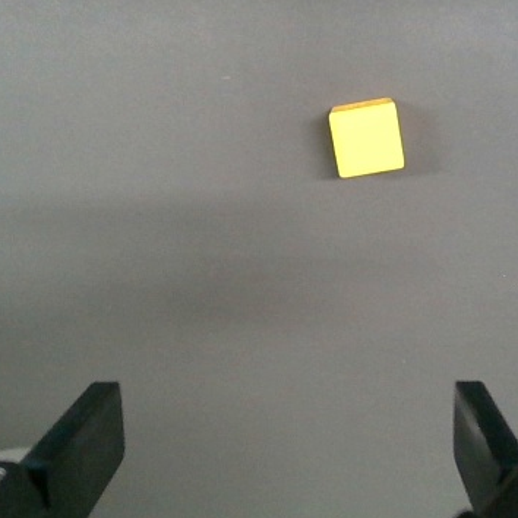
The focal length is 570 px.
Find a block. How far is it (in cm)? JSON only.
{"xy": [366, 136], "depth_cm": 41.8}
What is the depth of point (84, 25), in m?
0.458
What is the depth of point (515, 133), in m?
0.460
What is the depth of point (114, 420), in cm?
14.8
